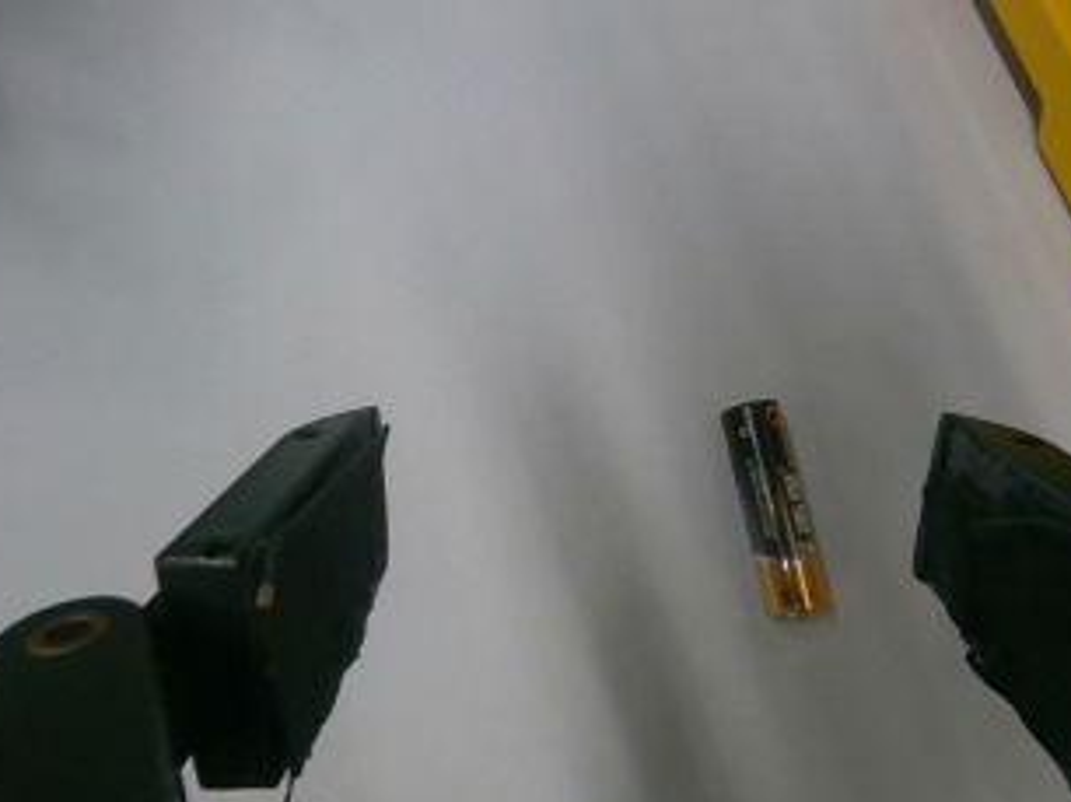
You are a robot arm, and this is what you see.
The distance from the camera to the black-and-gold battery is 18 cm.
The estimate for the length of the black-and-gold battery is 5 cm.
